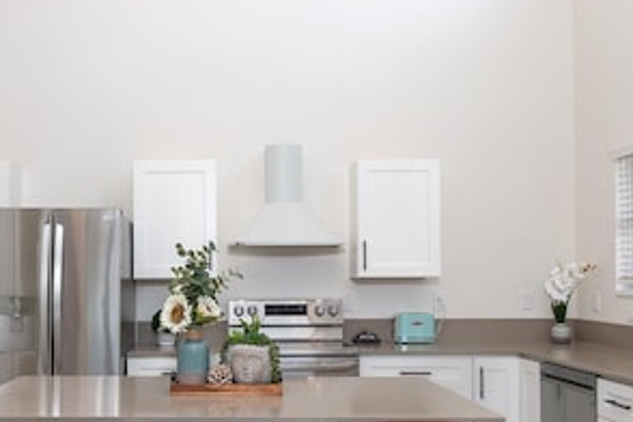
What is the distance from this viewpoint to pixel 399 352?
4651 millimetres

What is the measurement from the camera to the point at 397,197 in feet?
16.3

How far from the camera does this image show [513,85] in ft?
18.0

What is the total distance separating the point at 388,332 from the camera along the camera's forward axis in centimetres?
519

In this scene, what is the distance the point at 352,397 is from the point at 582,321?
308 centimetres

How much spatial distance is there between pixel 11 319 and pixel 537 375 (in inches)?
122

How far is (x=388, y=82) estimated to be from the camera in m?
5.39

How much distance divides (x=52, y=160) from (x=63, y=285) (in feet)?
3.87

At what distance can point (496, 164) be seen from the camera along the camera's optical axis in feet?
17.8

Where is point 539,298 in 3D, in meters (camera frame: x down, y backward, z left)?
(0.62, -5.35, -1.51)

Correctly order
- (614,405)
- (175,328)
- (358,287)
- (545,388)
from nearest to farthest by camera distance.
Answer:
(175,328) < (614,405) < (545,388) < (358,287)

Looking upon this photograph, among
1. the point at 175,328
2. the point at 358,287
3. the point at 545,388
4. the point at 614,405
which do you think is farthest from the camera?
the point at 358,287

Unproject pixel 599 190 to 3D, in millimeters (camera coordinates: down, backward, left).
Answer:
(-110, -5115, -1798)

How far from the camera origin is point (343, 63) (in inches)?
212

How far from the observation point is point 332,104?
5.33m

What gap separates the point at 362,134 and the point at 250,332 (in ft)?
8.89

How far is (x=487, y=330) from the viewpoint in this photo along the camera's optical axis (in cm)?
527

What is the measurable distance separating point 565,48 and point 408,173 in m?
1.51

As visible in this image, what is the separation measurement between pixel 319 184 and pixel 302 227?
65cm

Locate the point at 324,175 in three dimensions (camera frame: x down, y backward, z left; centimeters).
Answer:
(-23, -526, -4)

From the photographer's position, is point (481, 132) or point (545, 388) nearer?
point (545, 388)

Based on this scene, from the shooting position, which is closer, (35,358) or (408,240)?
(35,358)

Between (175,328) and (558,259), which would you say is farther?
(558,259)
